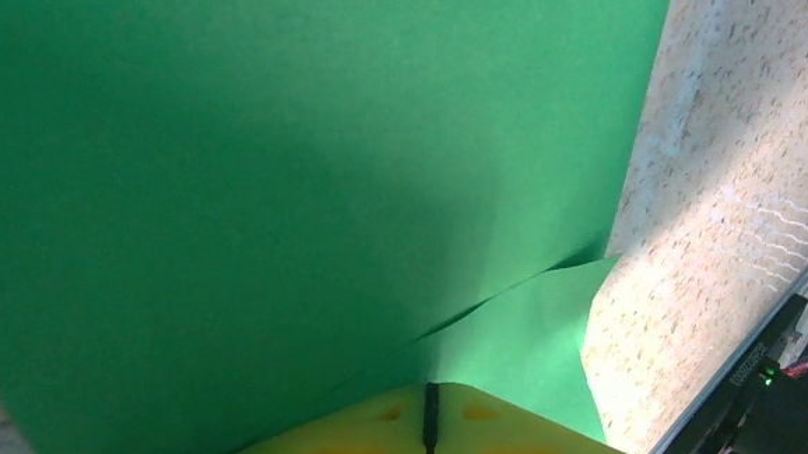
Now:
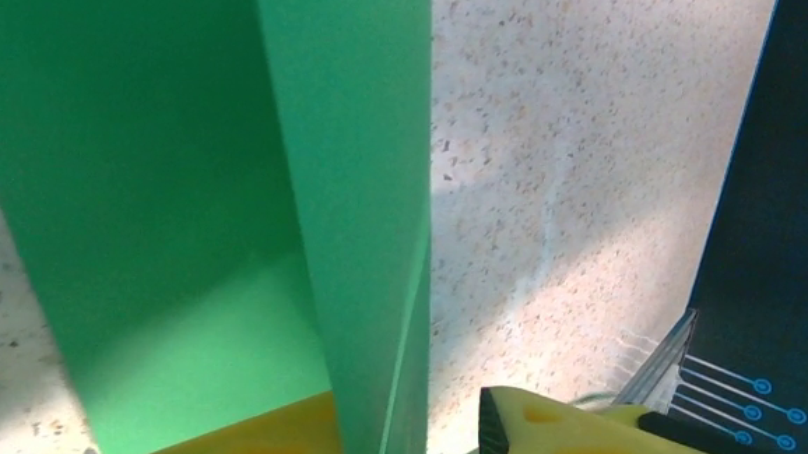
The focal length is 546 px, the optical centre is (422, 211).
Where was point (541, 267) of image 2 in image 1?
[738, 154]
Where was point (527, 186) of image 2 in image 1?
[743, 32]
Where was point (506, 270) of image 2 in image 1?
[696, 165]
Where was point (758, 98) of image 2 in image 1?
out of view
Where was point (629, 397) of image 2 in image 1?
[797, 288]
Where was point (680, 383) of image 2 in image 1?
out of view
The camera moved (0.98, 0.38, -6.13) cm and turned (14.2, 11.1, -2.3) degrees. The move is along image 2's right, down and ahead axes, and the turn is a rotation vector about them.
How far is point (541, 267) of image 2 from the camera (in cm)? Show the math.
In image 1: (738, 154)
Lens distortion: small
Without the rotation = (738, 154) rotated by (-14.2, -11.1, 2.3) degrees = (610, 299)
Parallax in x = 610 - 541 = 69 px
Pixels from centre = 610 - 422 = 188 px
Depth = (focal length * move right - pixels from centre * move ahead) / parallax = (546 * 0.98 - 188 * (-6.13)) / 69 = (535.08 - (-1152.44)) / 69 = 1687.52 / 69 = 24.5 cm
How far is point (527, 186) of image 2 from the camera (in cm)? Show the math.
In image 1: (743, 32)
Lens distortion: small
Without the rotation = (743, 32) rotated by (-14.2, -11.1, 2.3) degrees = (607, 192)
Parallax in x = 607 - 527 = 80 px
Pixels from centre = 607 - 422 = 185 px
Depth = (focal length * move right - pixels from centre * move ahead) / parallax = (546 * 0.98 - 185 * (-6.13)) / 80 = (535.08 - (-1134.05)) / 80 = 1669.13 / 80 = 20.9 cm
